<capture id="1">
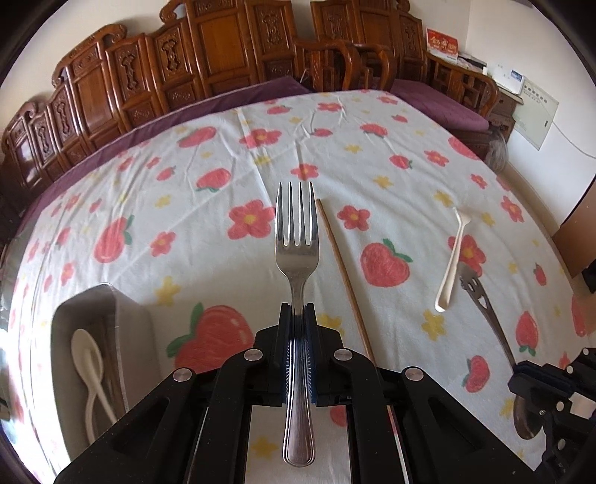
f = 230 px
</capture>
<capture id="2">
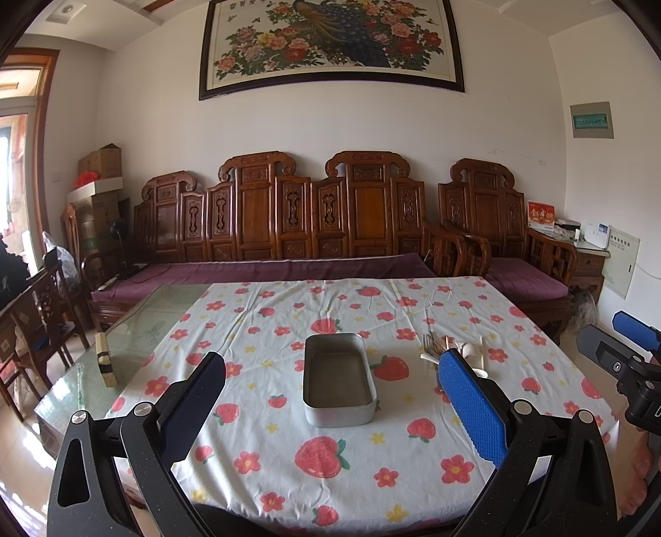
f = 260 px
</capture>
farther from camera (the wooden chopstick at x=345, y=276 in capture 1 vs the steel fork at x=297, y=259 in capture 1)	wooden chopstick
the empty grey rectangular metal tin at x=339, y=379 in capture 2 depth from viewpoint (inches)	20
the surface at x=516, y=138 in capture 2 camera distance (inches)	55
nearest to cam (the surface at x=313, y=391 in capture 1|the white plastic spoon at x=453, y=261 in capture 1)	surface at x=313, y=391 in capture 1
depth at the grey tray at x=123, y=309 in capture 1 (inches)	6
